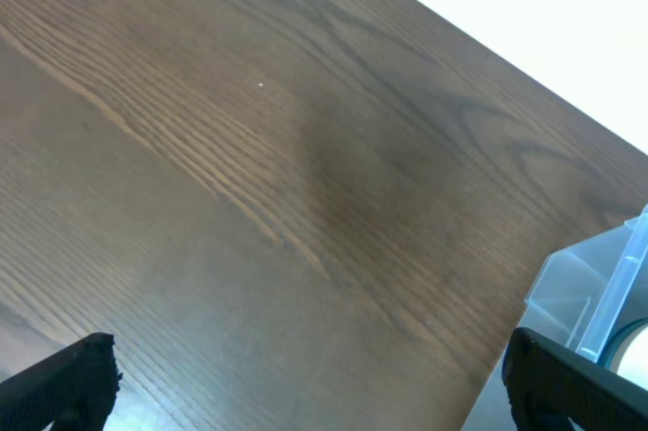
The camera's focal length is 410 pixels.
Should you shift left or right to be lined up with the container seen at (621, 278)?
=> Right
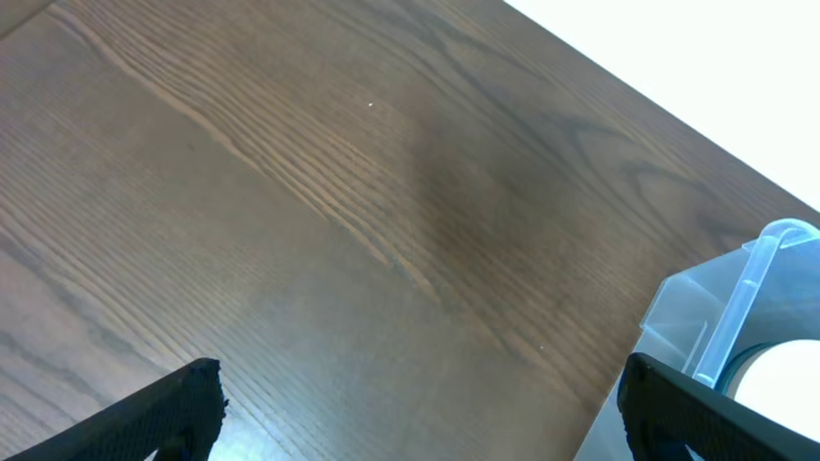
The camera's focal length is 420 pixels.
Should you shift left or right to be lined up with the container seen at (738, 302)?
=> Right
